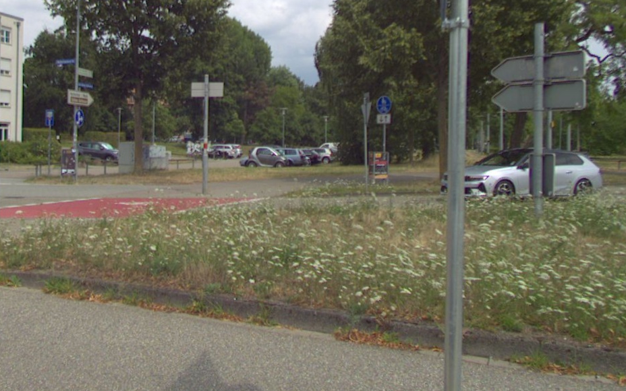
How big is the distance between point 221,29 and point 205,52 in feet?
3.52

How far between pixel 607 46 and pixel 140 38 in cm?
3168

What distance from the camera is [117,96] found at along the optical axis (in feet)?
85.8

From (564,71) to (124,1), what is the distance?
18.5 m

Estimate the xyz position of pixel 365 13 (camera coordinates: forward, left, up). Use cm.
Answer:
(2487, -182, 645)

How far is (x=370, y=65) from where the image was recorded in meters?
25.2

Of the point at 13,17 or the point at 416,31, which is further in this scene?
the point at 13,17

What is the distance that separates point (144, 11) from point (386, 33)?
957 centimetres

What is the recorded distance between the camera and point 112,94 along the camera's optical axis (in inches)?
1027

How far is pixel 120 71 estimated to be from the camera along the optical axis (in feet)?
83.5

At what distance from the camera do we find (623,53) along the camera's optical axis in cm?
4215

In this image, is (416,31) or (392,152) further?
(392,152)

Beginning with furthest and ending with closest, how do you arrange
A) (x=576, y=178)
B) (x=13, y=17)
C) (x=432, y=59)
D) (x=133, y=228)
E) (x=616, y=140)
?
(x=616, y=140) → (x=13, y=17) → (x=432, y=59) → (x=576, y=178) → (x=133, y=228)

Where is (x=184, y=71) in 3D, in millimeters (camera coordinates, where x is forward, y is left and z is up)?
(24796, 4817, 4546)

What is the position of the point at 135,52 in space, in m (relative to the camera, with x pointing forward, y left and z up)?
(25.11, 6.82, 5.37)

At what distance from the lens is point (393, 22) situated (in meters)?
25.7

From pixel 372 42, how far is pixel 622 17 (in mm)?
19636

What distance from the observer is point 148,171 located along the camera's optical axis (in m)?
29.6

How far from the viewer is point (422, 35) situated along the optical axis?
23.1 metres

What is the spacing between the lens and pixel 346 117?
46398 mm

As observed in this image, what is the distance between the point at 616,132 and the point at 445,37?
65.9m

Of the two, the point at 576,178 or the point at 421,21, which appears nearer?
the point at 576,178

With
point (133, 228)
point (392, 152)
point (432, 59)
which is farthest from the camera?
point (392, 152)
